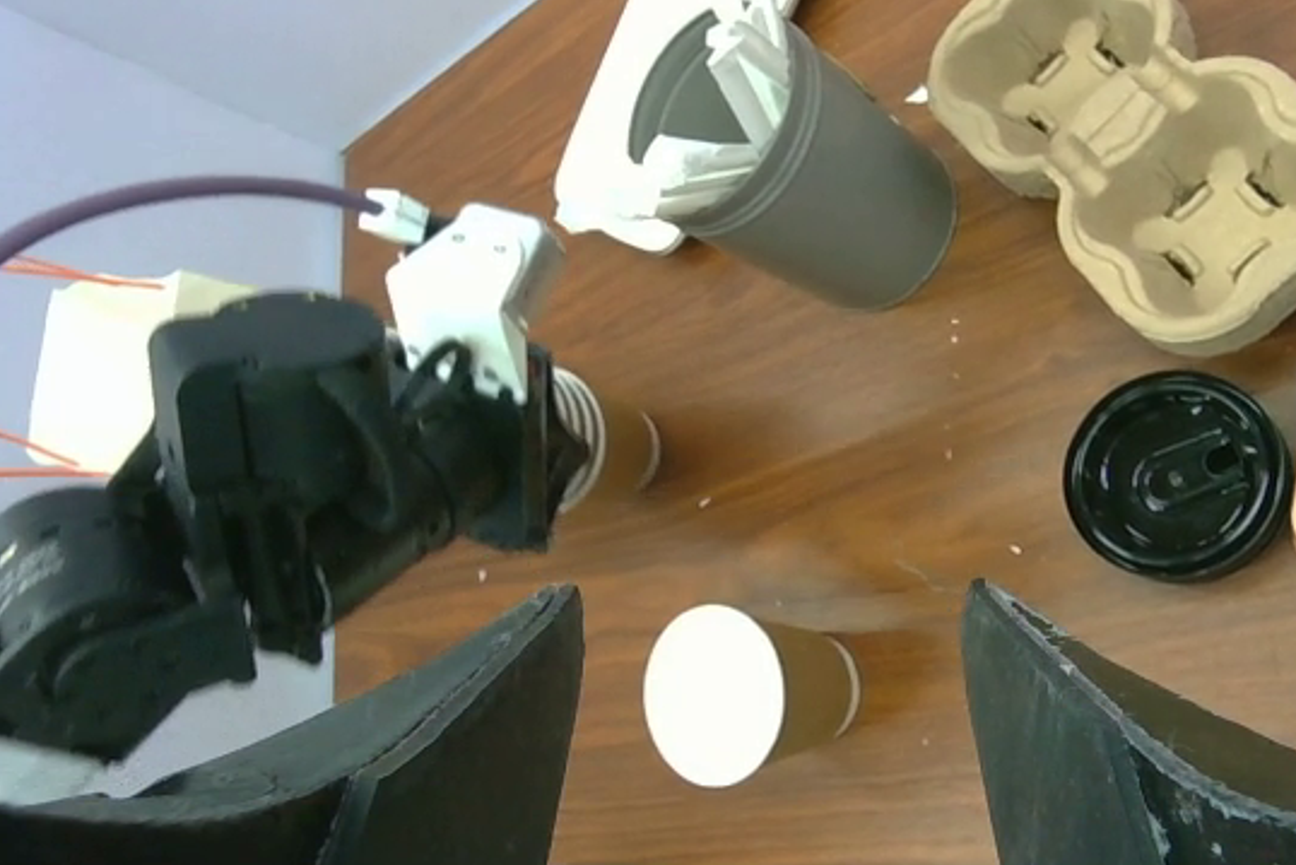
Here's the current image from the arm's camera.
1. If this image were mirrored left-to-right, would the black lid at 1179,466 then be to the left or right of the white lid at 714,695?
Left
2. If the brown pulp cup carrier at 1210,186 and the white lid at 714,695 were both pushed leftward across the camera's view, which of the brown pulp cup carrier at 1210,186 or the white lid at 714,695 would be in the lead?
The white lid
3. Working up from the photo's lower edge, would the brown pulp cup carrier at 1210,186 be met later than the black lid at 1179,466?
Yes
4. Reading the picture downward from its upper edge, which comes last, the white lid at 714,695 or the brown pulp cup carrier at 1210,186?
The white lid
